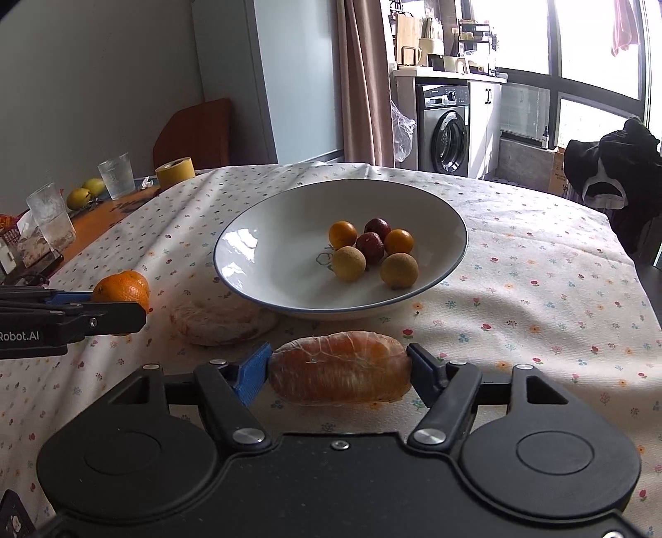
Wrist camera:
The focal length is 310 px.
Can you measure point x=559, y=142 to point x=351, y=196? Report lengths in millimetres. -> 2601 millimetres
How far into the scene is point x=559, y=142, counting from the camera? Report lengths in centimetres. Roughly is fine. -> 190 centimetres
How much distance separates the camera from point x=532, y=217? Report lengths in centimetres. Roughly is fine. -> 32 centimetres
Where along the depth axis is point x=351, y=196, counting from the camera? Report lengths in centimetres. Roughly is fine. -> 32 centimetres
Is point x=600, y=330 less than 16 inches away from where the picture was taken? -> yep
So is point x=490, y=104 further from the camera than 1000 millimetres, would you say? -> yep
